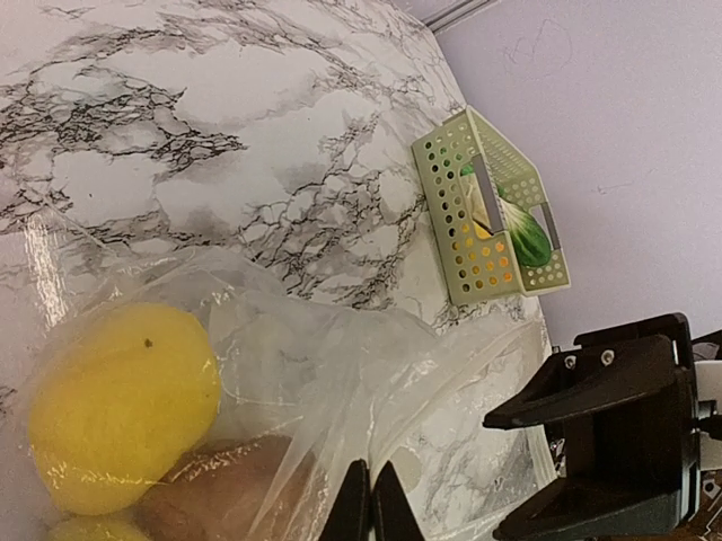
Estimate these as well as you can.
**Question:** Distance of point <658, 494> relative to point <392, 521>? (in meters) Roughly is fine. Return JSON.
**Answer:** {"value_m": 0.12}

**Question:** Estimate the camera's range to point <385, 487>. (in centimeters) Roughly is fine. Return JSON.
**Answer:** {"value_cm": 8}

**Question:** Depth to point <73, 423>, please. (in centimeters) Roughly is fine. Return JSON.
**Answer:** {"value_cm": 9}

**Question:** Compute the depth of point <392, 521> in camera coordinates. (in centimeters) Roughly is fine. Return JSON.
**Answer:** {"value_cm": 6}

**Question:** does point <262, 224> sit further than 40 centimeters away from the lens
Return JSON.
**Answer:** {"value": false}

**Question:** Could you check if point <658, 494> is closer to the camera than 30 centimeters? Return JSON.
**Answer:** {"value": true}

